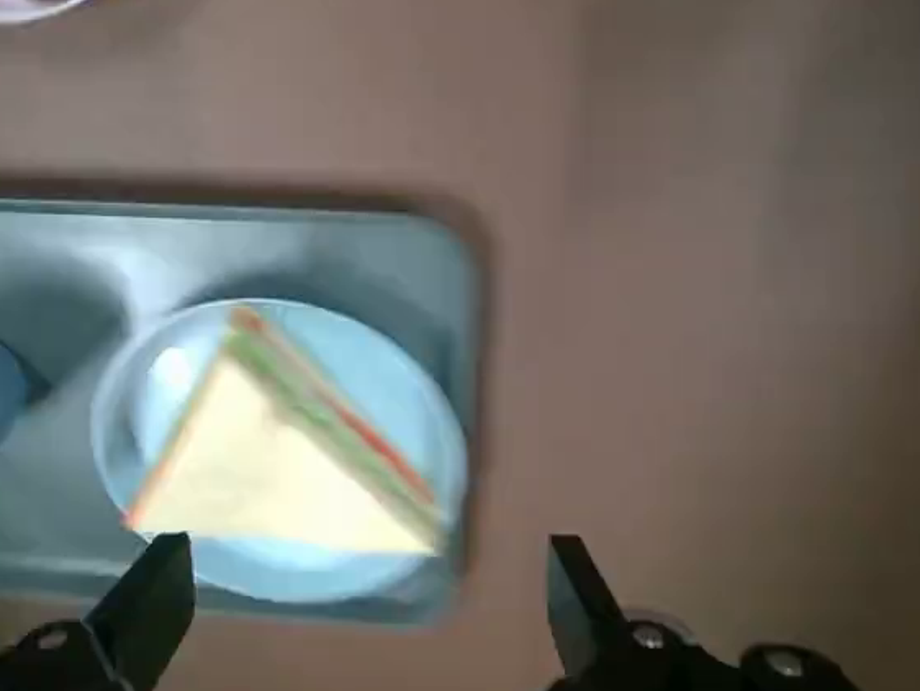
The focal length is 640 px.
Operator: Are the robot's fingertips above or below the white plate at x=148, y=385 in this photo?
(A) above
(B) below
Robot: (B)
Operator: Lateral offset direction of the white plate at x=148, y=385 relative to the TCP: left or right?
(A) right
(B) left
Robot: (B)
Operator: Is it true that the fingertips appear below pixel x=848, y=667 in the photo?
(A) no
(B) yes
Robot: (A)
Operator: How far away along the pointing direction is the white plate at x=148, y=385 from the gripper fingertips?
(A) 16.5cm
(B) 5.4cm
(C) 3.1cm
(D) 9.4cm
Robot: (A)
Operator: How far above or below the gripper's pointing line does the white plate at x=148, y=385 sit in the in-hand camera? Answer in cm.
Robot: Up: 0.4cm
